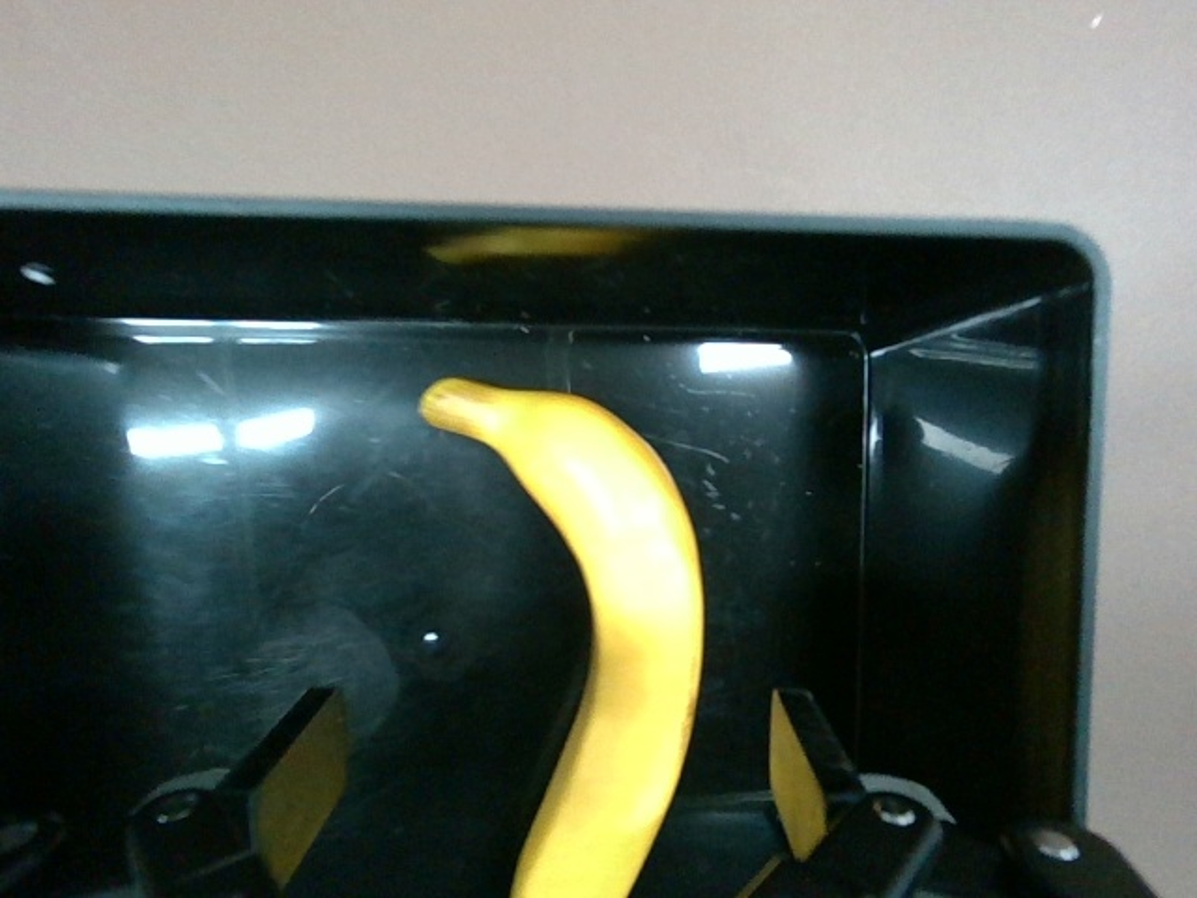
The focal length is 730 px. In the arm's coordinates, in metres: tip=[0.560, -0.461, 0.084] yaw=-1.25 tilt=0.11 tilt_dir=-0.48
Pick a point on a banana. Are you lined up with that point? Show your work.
Banana: at (595, 477)
Going straight down, the gripper lands at: (555, 634)
Error right in the image ≈ 0.013 m
Error up in the image ≈ 0.056 m
Image right, in the arm's axes = (cos(yaw), sin(yaw)) = (cos(-1.25), sin(-1.25)) = (0.315, -0.949)
Image up, in the arm's axes = (-sin(yaw), cos(yaw)) = (0.949, 0.315)
Move = error right × image right + error up × image up = 0.013 × (0.315, -0.949) + 0.056 × (0.949, 0.315) = (0.057, 0.005) m
Goal = tip + move = (0.560, -0.461) + (0.057, 0.005) = (0.617, -0.456) m
Length of the move = √(0.057² + 0.005²) = 0.057 m
Lined up (within 0.02 m)? 0.057 ≥ 0.02, so no
